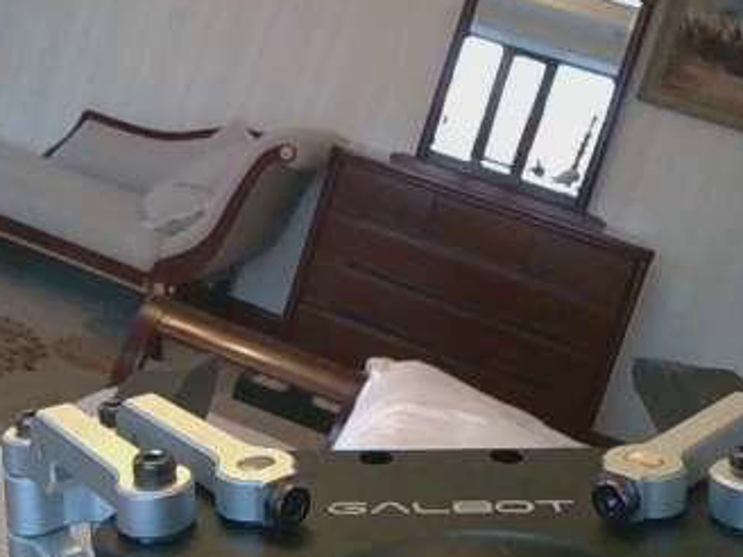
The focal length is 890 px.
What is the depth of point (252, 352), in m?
1.671
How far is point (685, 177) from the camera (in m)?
3.382
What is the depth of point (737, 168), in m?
3.347
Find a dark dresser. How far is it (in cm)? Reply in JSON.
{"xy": [429, 268], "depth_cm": 308.8}
